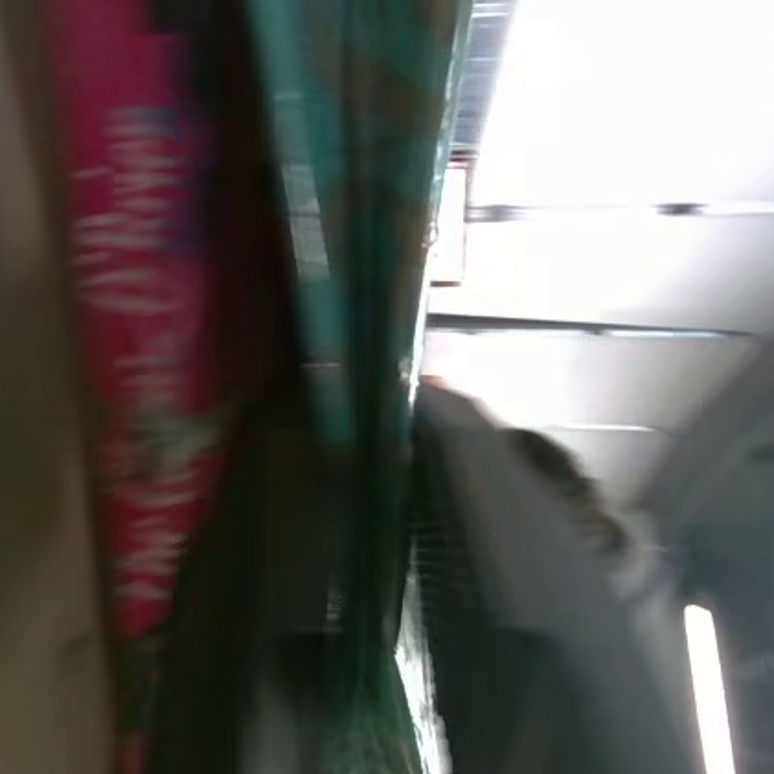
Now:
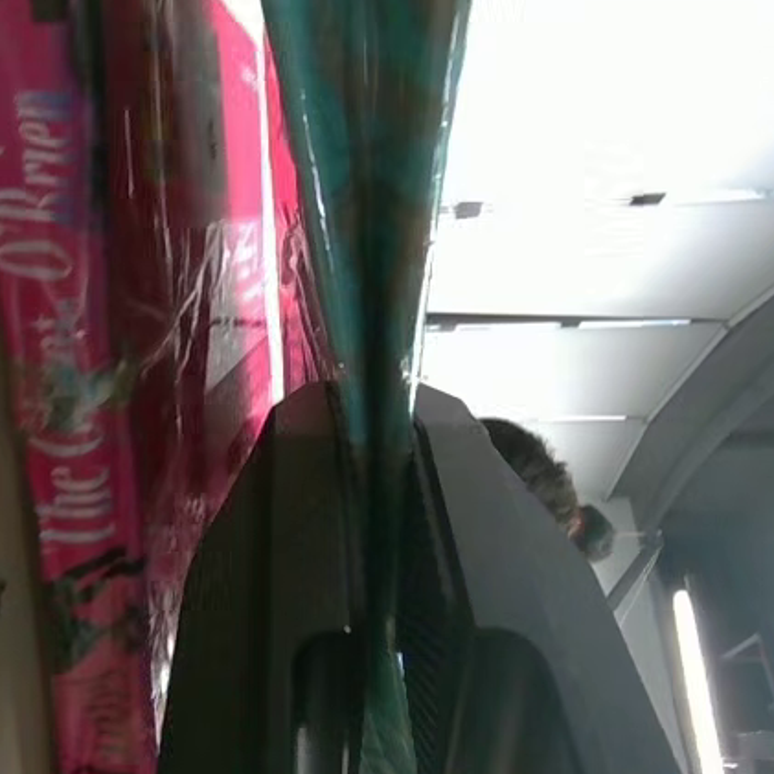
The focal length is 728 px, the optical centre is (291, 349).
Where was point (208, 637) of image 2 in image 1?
on the gripper
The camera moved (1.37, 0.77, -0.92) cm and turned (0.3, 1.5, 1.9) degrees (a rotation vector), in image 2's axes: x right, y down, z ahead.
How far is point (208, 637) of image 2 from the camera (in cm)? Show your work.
Same point in image 1: it moves with the camera, so can't triangulate
Depth by eye ≈ 6.2 cm
